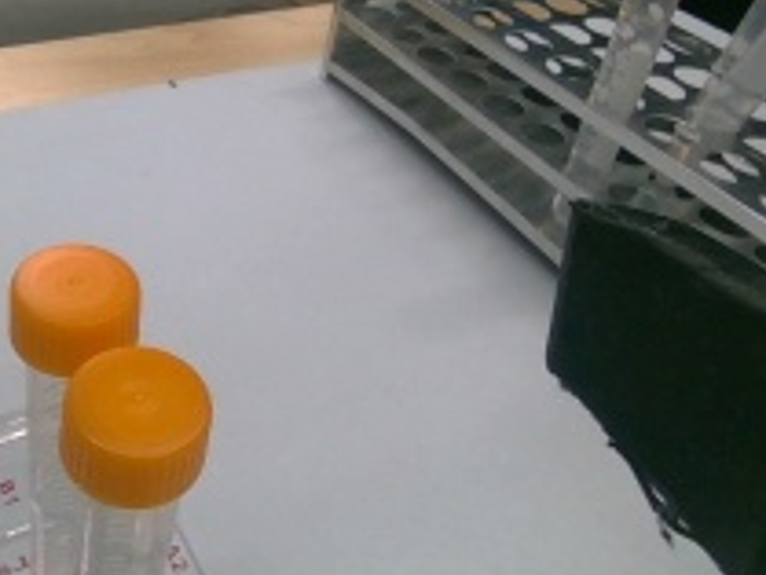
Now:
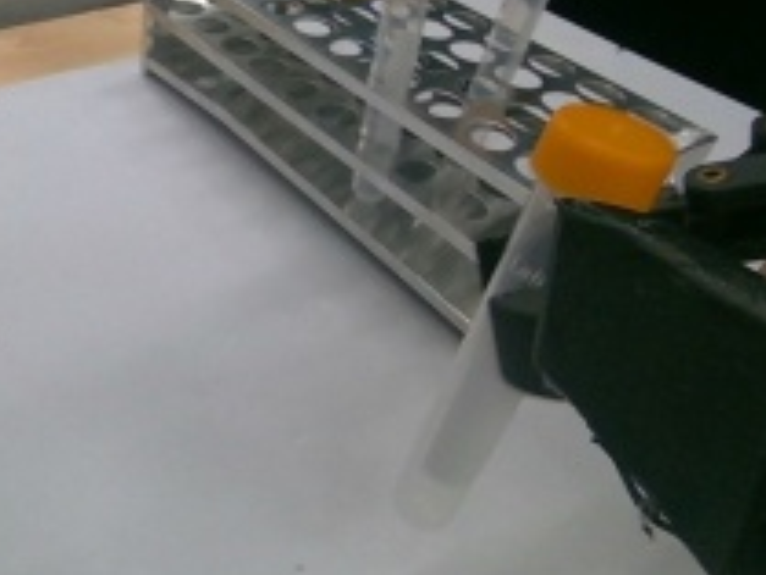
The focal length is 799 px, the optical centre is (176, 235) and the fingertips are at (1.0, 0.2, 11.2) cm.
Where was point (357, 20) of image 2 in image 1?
[555, 37]
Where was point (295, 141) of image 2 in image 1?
[488, 155]
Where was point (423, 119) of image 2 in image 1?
[652, 143]
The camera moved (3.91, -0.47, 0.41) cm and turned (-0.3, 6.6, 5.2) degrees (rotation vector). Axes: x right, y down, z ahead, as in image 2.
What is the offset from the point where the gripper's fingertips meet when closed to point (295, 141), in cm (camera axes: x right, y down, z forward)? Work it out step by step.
In image 1: (488, 155)
Lens distortion: small
Without the rotation = (488, 155) rotated by (0.3, -6.6, -5.2) degrees = (378, 131)
Shift in x = 378 - 295 = 83 px
Pixels from centre = 378 - 176 = 202 px
Depth = (focal length * move right - pixels from centre * move ahead) / shift = (799 * 3.91 - 202 * 0.41) / 83 = (3124.09 - 82.82) / 83 = 3041.27 / 83 = 36.6 cm
Right of the camera = (x - centre x) * depth / focal length = (295 - 176) * 36.6 / 799 = 5.5 cm
Down from the camera = (y - centre y) * depth / focal length = (141 - 235) * 36.6 / 799 = -4.3 cm
From the fingertips = (right, down, depth) - fingertips = (5.5, -4.3, 36.6) - (1.0, 0.2, 11.2) = (4.5, -4.5, 25.4) cm
Between the fingers? no
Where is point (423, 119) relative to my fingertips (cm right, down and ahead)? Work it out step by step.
In image 1: (652, 143)
Lens distortion: small
Without the rotation = (652, 143) rotated by (0.3, -6.6, -5.2) degrees = (526, 108)
Shift in x = 526 - 423 = 103 px
Pixels from centre = 526 - 176 = 350 px
Depth = (focal length * move right - pixels from centre * move ahead) / shift = (799 * 3.91 - 350 * 0.41) / 103 = (3124.09 - 143.5) / 103 = 2980.59 / 103 = 28.9 cm
Right of the camera = (x - centre x) * depth / focal length = (423 - 176) * 28.9 / 799 = 8.9 cm
Down from the camera = (y - centre y) * depth / focal length = (119 - 235) * 28.9 / 799 = -4.2 cm
From the fingertips = (right, down, depth) - fingertips = (8.9, -4.2, 28.9) - (1.0, 0.2, 11.2) = (7.9, -4.4, 17.7) cm
Between the fingers? no
